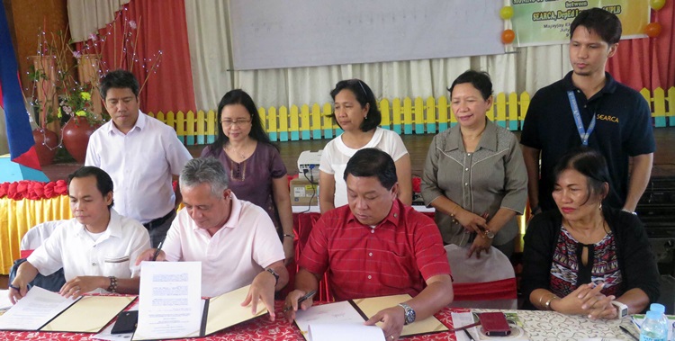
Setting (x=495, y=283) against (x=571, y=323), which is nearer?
(x=571, y=323)

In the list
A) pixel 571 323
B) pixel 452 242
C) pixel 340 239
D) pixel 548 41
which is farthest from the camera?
pixel 548 41

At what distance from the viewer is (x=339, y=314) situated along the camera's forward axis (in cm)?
173

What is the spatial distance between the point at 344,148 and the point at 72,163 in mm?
4509

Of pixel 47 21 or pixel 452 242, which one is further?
pixel 47 21

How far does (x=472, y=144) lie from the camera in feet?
8.18

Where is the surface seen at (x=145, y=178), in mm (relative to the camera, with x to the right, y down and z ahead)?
(-960, 40, 2855)

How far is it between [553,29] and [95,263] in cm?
569

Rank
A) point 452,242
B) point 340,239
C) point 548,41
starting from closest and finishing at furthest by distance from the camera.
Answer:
point 340,239 < point 452,242 < point 548,41

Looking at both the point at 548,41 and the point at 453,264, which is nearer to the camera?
the point at 453,264

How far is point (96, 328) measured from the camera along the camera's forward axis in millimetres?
1714

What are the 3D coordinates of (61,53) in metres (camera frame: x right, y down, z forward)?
(-3.30, -1.40, 6.82)

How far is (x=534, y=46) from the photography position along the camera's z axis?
6.48 metres

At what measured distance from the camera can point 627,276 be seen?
193 centimetres

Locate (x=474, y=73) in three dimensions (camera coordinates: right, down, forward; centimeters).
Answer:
(59, -42, 245)

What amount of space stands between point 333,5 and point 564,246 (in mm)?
5424

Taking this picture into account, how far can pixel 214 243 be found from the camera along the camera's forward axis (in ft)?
6.80

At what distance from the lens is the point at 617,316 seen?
169 cm

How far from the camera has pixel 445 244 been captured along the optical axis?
8.53 feet

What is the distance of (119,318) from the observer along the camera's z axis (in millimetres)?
1729

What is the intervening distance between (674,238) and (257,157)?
283cm

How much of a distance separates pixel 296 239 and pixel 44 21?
5589 millimetres

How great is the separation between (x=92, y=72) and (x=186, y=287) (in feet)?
17.8
